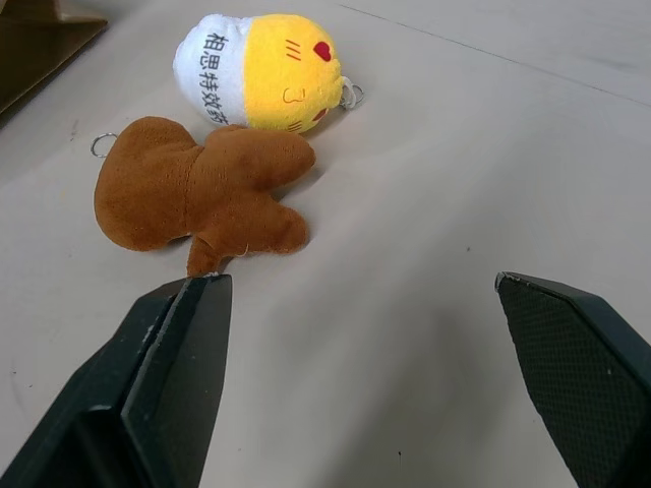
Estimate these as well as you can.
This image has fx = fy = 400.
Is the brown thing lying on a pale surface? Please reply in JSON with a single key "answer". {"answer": "yes"}
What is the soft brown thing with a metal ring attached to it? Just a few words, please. A plush keychain toy
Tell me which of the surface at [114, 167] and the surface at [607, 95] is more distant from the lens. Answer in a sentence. It's the surface at [607, 95].
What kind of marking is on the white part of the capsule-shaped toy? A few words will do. Dark Chinese characters
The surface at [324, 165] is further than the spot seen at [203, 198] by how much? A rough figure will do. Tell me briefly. Just about 4 cm.
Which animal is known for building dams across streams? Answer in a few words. The beaver
